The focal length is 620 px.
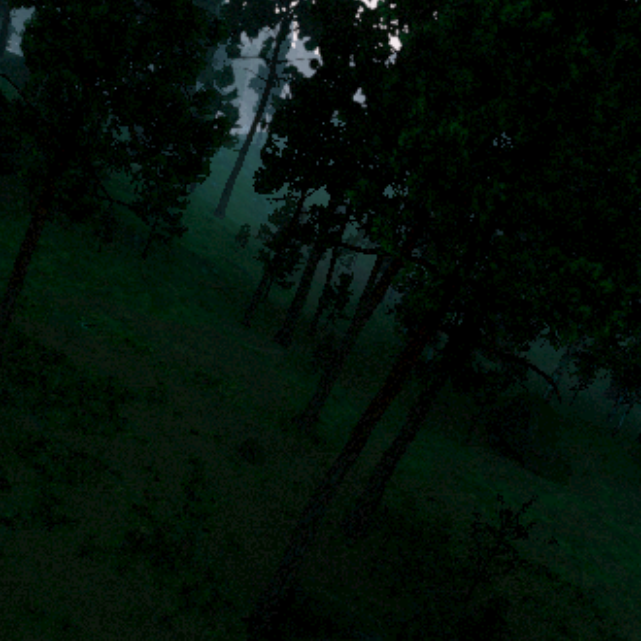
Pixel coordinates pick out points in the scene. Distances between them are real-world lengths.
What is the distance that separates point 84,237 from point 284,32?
36695 millimetres

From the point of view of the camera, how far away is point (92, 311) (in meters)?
39.0

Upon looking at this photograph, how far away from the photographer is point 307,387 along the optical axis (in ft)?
153

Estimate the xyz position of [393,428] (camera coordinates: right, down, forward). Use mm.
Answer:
(5674, 8787, 49261)

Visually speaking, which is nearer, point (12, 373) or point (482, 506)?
point (12, 373)

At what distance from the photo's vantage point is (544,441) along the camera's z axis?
174ft

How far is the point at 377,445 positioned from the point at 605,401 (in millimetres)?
44222

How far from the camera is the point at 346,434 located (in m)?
42.3

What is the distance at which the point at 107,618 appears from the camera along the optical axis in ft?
62.4

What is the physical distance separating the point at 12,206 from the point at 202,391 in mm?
21213

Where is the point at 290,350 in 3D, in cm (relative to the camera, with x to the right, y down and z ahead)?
(-273, 285, 5372)

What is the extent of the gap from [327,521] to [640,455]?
142 feet

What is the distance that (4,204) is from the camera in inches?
1743

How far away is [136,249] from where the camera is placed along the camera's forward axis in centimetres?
5403

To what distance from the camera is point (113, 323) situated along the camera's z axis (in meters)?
39.2

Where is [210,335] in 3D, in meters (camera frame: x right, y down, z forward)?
(-8.26, 1.28, 45.85)

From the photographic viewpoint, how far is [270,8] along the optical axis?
7175cm

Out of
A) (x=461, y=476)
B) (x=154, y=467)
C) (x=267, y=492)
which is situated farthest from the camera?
(x=461, y=476)

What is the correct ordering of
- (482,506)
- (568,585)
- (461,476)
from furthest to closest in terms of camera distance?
(461,476) → (482,506) → (568,585)

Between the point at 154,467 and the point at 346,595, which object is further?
the point at 154,467

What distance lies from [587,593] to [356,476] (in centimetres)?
1435

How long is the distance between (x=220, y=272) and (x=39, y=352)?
3152cm

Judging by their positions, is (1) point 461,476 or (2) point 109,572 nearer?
(2) point 109,572
